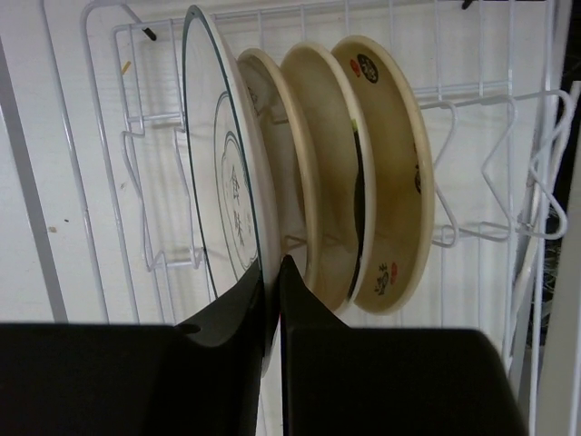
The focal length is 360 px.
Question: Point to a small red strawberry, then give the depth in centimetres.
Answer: I'd need a view that shows the small red strawberry, and this one doesn't.

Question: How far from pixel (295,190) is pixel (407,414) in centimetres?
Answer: Approximately 13.2 cm.

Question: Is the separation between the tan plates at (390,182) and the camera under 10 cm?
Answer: No.

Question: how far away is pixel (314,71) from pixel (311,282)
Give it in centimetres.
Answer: Approximately 9.6 cm.

